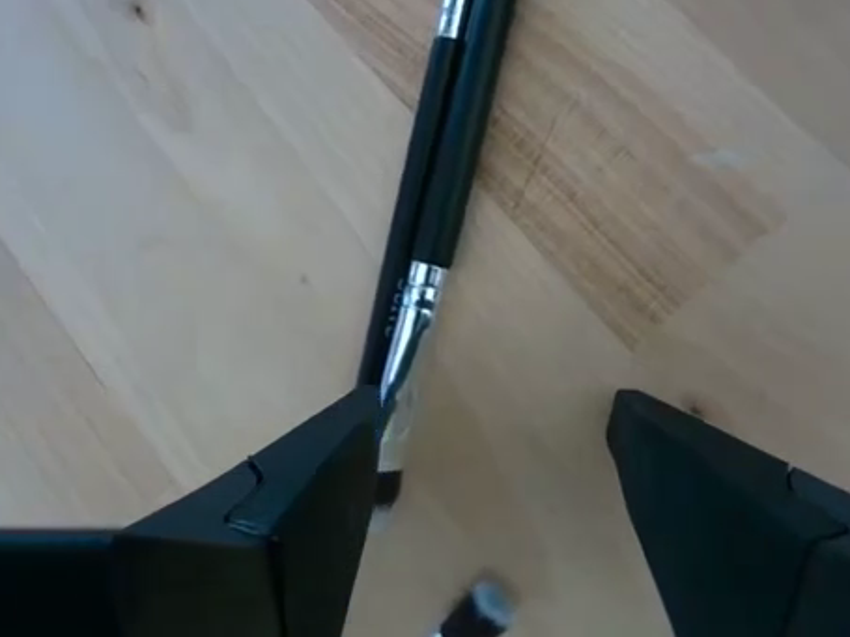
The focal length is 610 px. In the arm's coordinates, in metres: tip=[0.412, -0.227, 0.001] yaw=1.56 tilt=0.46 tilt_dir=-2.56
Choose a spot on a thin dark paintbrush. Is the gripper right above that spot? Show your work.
Thin dark paintbrush: pixel (445, 135)
Going straight down, the gripper lands at: (499, 412)
Offset right in the image ≈ -0.009 m
Offset up in the image ≈ 0.050 m
Image right, in the arm's axes = (cos(yaw), sin(yaw)) = (cos(1.56), sin(1.56)) = (0.011, 1.000)
Image up, in the arm's axes = (-sin(yaw), cos(yaw)) = (-1.000, 0.011)
Move = offset right × image right + offset up × image up = -0.009 × (0.011, 1.000) + 0.050 × (-1.000, 0.011) = (-0.050, -0.008) m
Target = tip + move = (0.412, -0.227) + (-0.050, -0.008) = (0.362, -0.235) m
Length of the move = √((-0.050)² + (-0.008)²) = 0.051 m
Lined up (within 0.02 m)? 0.051 ≥ 0.02, so no
